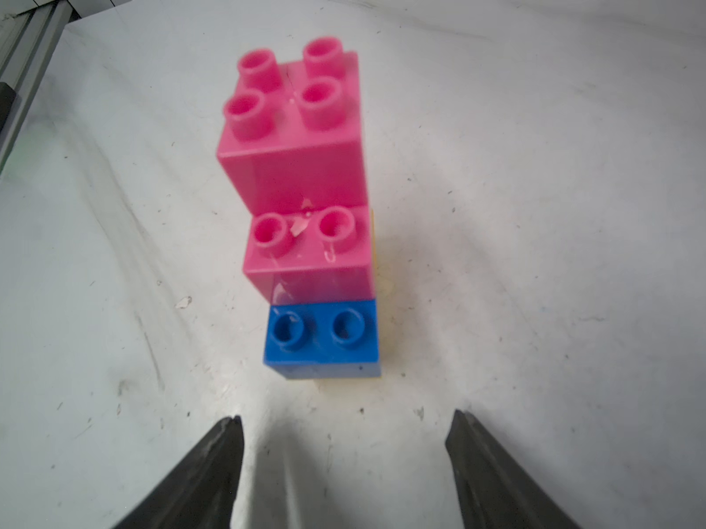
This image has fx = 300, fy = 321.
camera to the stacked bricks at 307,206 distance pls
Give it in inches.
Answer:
3.1
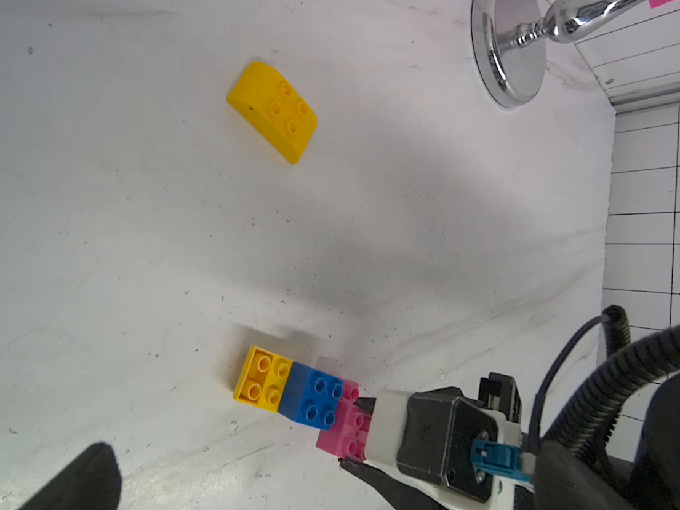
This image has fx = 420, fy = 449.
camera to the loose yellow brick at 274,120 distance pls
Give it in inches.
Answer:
10.8
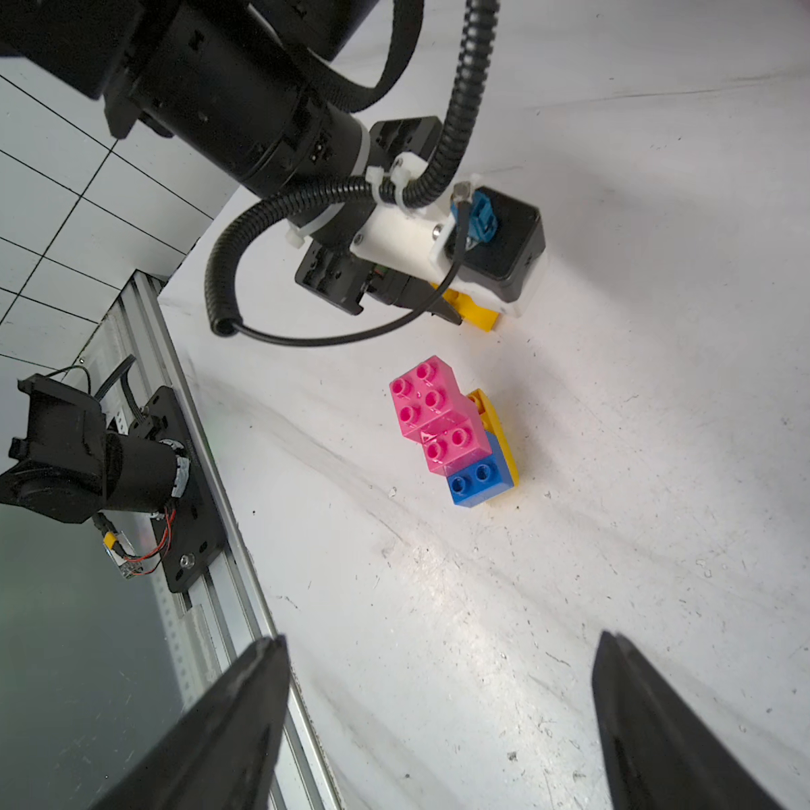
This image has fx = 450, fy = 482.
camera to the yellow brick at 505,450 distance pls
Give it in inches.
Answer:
11.0
